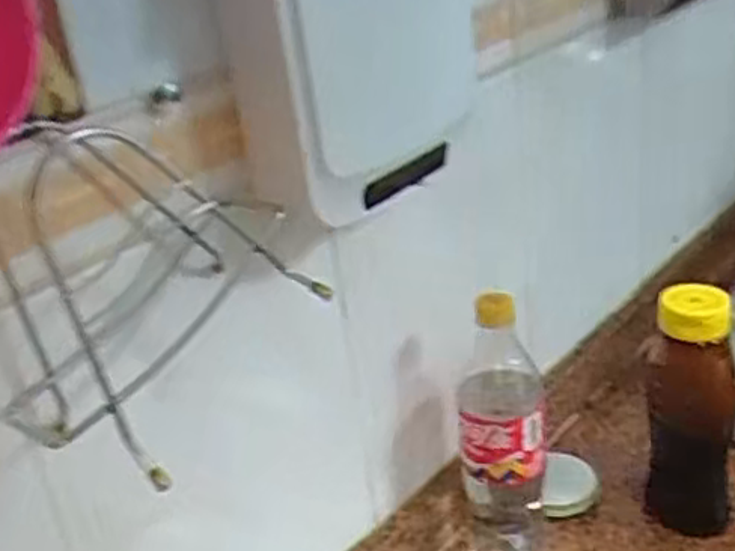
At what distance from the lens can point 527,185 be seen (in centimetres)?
119.1

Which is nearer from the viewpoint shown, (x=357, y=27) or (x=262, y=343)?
(x=262, y=343)

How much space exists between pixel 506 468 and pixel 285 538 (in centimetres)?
20.9

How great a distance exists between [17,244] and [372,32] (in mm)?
471

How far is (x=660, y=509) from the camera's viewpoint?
31.53 inches

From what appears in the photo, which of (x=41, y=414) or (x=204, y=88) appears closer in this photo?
(x=41, y=414)

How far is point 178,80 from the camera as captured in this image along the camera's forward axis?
51.6 cm

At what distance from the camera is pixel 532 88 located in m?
0.905

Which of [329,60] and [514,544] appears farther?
[329,60]

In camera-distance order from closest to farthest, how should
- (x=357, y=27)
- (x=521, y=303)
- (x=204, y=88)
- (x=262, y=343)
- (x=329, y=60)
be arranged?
1. (x=204, y=88)
2. (x=262, y=343)
3. (x=357, y=27)
4. (x=329, y=60)
5. (x=521, y=303)

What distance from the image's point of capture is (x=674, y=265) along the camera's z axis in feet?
3.819

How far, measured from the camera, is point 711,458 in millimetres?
777

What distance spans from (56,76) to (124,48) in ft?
0.187

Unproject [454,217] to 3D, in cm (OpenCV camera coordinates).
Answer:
(11.3, -7.6, 119.5)

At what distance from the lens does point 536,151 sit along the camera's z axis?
1.095 meters

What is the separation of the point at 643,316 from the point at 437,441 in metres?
0.309

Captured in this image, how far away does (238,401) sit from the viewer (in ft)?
2.267

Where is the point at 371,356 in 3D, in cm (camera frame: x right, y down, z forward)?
(0.3, 6.6, 74.3)

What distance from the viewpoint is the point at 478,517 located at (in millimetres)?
787

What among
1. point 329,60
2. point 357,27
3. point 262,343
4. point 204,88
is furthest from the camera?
point 329,60

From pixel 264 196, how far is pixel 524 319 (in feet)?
3.225

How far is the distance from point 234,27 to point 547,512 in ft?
1.663

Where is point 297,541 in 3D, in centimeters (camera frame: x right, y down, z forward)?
(-6.2, 23.4, 79.7)
